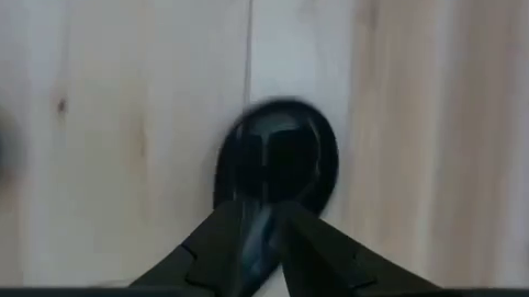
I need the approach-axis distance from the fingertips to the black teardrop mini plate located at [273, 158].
41 mm
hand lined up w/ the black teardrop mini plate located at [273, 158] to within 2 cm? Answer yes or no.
yes
